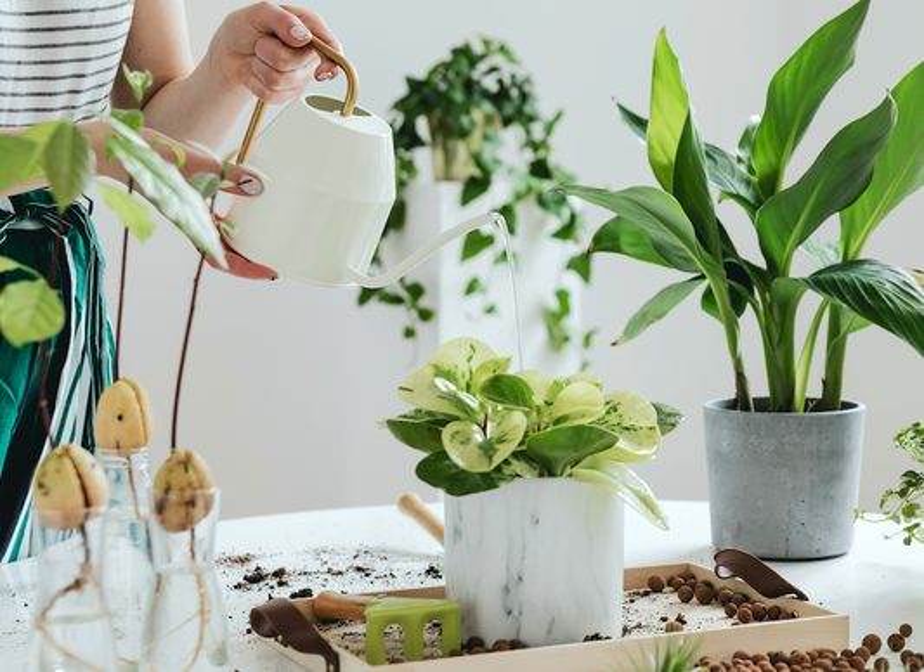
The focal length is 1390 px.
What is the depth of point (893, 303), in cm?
120.9
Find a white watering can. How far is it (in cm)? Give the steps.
Location: (325, 191)
Edge pixels: (314, 38), (349, 284)
Apparent size = √((349 − 314)² + (284 − 38)²) = 248 px
True size ≈ 20.1 cm
Depth = focal length × true size / apparent size = 1390 × 20.1 / 248 = 112.7 cm
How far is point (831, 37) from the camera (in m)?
1.310
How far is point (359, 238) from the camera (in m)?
1.146
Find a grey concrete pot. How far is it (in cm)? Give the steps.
Location: (784, 478)
Edge pixels: (706, 437), (852, 516)
Apparent size = √((852 − 706)² + (516 − 437)²) = 166 px
True size ≈ 16.2 cm
Depth = focal length × true size / apparent size = 1390 × 16.2 / 166 = 135.7 cm
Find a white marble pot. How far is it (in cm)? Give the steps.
Location: (536, 562)
Edge pixels: (446, 556), (621, 567)
Apparent size = √((621 − 446)² + (567 − 556)²) = 175 px
True size ≈ 12.9 cm
Depth = focal length × true size / apparent size = 1390 × 12.9 / 175 = 102.5 cm
